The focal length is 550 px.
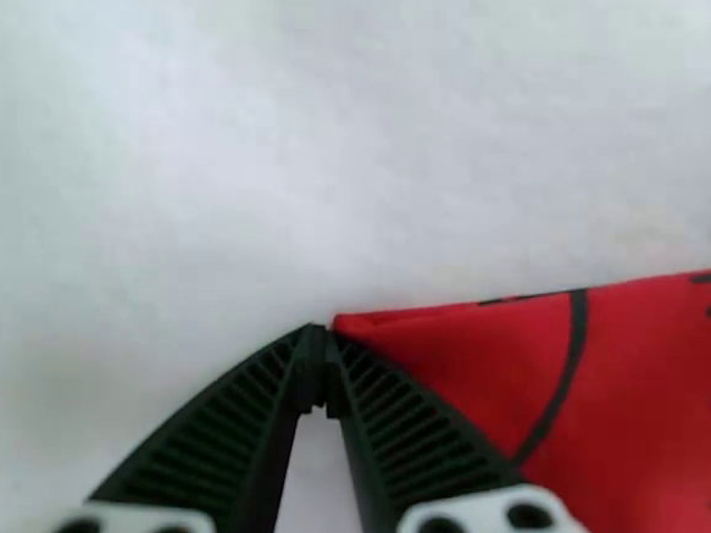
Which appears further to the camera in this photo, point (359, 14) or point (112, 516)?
point (359, 14)

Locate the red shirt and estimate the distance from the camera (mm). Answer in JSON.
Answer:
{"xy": [599, 387], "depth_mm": 150}

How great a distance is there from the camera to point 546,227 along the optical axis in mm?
160

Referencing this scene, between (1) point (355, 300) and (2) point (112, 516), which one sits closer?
(2) point (112, 516)

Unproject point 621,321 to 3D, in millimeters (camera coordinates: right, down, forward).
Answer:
(72, 15, 149)

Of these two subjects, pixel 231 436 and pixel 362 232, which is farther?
pixel 362 232

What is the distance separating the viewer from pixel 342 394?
116mm

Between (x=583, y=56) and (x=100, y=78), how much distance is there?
131 millimetres

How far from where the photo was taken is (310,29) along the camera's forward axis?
0.147 m

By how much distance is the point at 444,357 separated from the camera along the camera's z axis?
0.148 meters

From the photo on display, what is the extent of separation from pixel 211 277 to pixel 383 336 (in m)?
0.054

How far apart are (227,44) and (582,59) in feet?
0.314

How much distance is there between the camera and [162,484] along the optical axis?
0.283 ft

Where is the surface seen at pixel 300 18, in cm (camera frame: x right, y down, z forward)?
(-1.5, -6.6, 14.6)

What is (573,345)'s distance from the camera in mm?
149

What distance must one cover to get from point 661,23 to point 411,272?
0.095 m

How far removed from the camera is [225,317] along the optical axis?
0.536 feet

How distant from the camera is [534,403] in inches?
5.94
